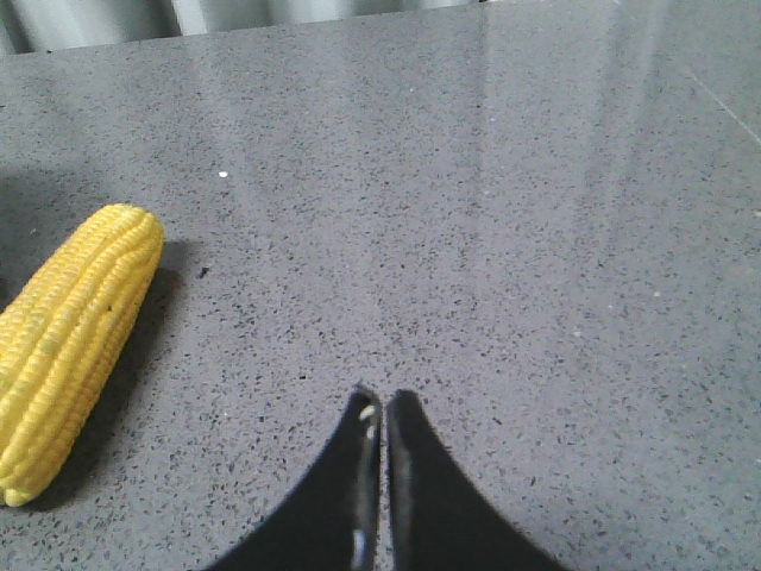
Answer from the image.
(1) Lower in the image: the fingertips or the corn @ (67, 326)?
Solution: The fingertips
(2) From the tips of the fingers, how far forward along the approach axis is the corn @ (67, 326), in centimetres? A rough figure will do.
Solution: 12 centimetres
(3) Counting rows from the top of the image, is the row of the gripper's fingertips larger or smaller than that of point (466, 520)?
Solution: Smaller
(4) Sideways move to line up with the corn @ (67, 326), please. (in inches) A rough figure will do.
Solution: Left 5 inches
